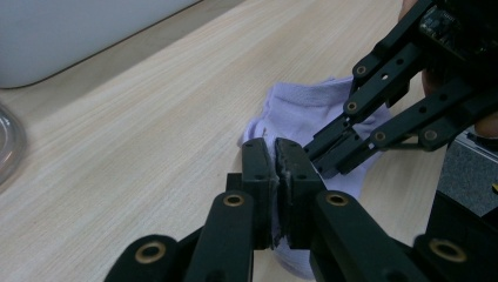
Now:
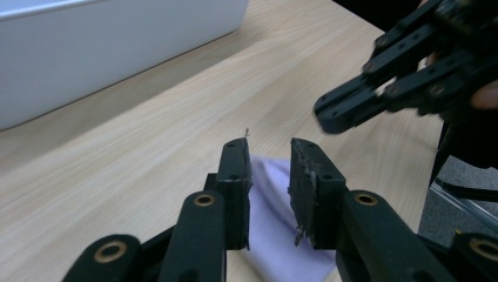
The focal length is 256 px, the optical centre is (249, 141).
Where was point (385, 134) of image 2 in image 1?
hidden
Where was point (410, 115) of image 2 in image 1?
hidden
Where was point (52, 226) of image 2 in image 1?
[86, 160]
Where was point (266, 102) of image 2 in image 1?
[277, 45]
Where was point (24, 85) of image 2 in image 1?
[43, 34]
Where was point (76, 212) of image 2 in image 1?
[106, 148]
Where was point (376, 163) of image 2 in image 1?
hidden
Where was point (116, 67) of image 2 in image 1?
[126, 18]
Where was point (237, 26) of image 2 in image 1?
out of view
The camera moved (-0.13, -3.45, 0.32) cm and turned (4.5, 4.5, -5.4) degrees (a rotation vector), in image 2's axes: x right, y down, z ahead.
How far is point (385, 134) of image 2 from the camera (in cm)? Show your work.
In image 1: hidden, so can't triangulate
Depth ≈ 28.7 cm
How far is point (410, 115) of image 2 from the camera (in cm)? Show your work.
In image 1: hidden, so can't triangulate
Depth ≈ 32.6 cm
